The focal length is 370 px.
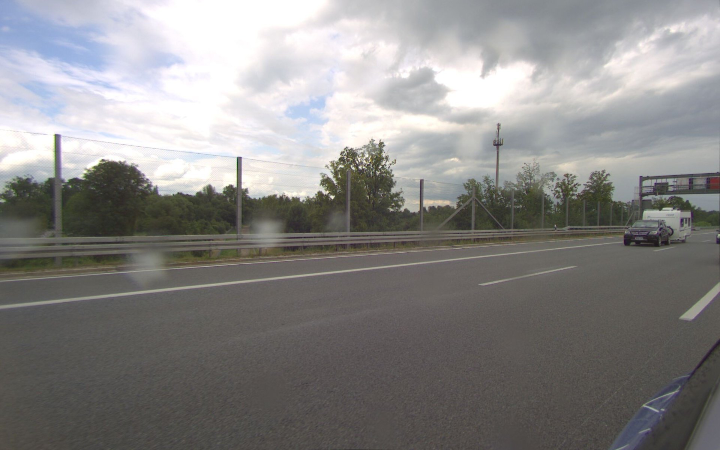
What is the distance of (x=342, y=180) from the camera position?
36.6 meters

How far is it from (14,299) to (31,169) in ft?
21.4

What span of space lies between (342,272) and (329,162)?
28937 millimetres

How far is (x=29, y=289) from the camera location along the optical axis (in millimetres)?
7822

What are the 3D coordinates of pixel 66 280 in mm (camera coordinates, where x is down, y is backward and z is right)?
(1392, -9052, -7022)

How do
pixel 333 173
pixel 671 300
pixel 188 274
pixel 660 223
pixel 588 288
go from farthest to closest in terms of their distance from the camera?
pixel 333 173
pixel 660 223
pixel 188 274
pixel 588 288
pixel 671 300

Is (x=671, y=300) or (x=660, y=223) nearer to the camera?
(x=671, y=300)

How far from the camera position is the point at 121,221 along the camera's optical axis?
4934 centimetres

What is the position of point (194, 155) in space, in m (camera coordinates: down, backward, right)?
(-2.44, -14.51, -6.26)

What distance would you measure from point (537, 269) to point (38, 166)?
1565 centimetres

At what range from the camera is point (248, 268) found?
11.3 m

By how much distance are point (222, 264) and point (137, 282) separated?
11.8 ft

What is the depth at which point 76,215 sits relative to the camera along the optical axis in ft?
167

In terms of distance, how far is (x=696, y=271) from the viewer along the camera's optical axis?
36.3 ft

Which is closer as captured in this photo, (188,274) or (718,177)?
(188,274)

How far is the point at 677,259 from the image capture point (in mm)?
14499

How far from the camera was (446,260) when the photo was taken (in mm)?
13882

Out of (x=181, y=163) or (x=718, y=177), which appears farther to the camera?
(x=718, y=177)

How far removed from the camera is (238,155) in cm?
1572

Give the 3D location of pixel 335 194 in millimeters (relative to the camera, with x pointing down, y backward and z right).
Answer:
(-2526, -36904, -1932)

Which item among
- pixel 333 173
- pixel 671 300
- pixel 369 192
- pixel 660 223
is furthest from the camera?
pixel 369 192

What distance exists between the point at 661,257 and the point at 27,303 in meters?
20.3

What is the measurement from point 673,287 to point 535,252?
8872 millimetres
